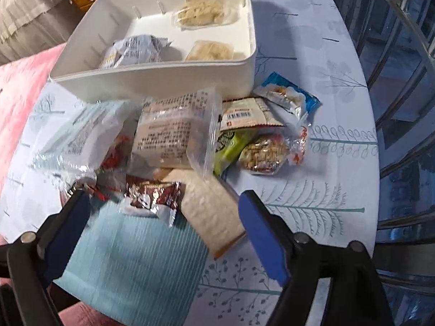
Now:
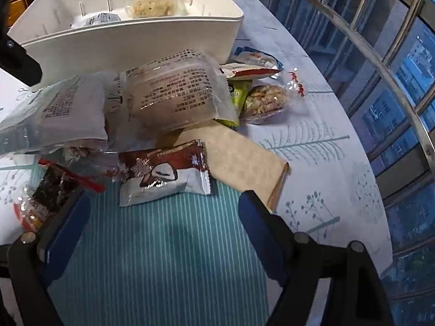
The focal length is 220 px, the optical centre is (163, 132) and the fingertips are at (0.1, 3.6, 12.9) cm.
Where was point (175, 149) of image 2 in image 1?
[157, 186]
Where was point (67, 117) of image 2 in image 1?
[79, 156]
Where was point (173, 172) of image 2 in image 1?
[150, 203]
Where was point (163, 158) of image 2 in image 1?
[148, 190]
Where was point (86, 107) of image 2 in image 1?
[92, 148]
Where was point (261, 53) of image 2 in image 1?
[289, 89]
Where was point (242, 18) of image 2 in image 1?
[251, 58]
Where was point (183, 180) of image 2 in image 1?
[154, 211]
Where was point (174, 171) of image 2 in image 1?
[151, 202]
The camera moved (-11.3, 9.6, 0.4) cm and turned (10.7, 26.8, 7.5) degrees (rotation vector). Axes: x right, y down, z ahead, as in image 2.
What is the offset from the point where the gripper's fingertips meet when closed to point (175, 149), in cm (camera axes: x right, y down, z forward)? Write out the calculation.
Match in image 1: (157, 186)
Lens distortion: small
Corrected for the turn = (157, 186) rotated by (-10.7, -26.8, -7.5) degrees = (52, 252)
Parallax in x = 52 − 175 = -123 px
Pixels from centre = 52 − 163 = -111 px
Depth = (focal length × move right − pixels from centre × move ahead) / parallax = (220 × (-11.3) − (-111) × 0.4) / (-123) = (-2486 − (-44.4)) / (-123) = -2441.6 / (-123) = 19.9 cm
Right of the camera = (x − centre x) × depth / focal length = (175 − 163) × 19.9 / 220 = 1.1 cm
Down from the camera = (y − centre y) × depth / focal length = (149 − 132) × 19.9 / 220 = 1.5 cm
Offset = (right, down, depth) − fingertips = (1.1, 1.5, 19.9) − (0.1, 3.6, 12.9) = (1.0, -2.1, 7.0) cm
Would closing now pinch that exact spot? no
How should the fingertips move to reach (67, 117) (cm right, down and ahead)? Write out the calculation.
Match in image 1: (79, 156)
Lens distortion: small
Corrected for the turn = (79, 156) rotated by (-10.7, -26.8, -7.5) degrees = (-79, 243)
Parallax in x = -79 − 67 = -146 px
Pixels from centre = -79 − 163 = -242 px
Depth = (focal length × move right − pixels from centre × move ahead) / parallax = (220 × (-11.3) − (-242) × 0.4) / (-146) = (-2486 − (-96.8)) / (-146) = -2389.2 / (-146) = 16.4 cm
Right of the camera ≈ -7.7 cm
Down from the camera ≈ -1.2 cm
Offset = (right, down, depth) − fingertips = (-7.7, -1.2, 16.4) − (0.1, 3.6, 12.9) = (-7.8, -4.8, 3.5) cm
Would closing now pinch that exact spot? no
